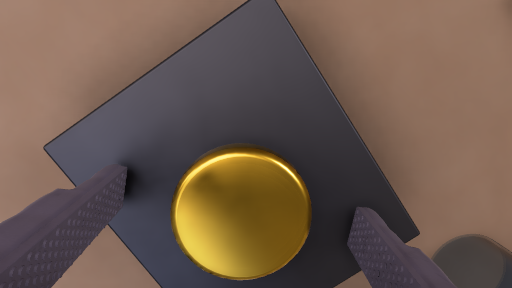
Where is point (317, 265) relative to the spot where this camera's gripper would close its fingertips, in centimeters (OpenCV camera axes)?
(4.6, 3.9, 1.8)

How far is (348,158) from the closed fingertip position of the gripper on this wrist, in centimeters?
6.7

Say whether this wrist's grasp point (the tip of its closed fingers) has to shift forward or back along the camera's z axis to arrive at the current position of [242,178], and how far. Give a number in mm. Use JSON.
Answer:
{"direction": "back", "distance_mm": 33}

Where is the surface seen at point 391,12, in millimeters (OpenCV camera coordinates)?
(93, -91, 251)

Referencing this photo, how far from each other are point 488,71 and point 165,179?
0.238 meters

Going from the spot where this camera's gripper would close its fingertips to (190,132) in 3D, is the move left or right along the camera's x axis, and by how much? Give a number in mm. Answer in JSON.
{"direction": "left", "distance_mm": 28}

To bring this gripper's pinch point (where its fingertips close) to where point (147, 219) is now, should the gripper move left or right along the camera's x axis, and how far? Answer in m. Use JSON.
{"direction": "left", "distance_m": 0.054}

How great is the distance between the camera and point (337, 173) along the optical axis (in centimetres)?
21.0

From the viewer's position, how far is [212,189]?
172mm

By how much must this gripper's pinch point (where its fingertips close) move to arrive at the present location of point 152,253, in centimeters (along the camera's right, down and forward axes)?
(-5.3, 3.0, 1.1)

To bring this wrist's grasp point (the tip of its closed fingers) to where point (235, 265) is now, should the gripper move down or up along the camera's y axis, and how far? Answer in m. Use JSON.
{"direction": "down", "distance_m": 0.025}

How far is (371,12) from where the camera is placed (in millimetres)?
250

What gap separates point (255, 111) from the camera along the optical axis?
0.200 m

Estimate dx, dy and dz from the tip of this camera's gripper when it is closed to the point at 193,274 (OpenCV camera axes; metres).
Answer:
(-0.029, 0.044, 0.015)

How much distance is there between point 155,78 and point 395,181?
0.192 metres

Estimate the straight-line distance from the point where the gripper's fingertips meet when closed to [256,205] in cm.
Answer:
3.2

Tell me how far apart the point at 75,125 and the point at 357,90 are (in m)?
0.185

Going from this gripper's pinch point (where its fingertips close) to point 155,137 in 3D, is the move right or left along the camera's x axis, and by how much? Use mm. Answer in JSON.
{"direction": "left", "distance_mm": 47}

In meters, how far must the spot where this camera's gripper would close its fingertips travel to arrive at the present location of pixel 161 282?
0.070

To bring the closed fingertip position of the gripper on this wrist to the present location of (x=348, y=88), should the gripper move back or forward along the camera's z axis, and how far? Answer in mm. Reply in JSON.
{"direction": "forward", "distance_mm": 56}
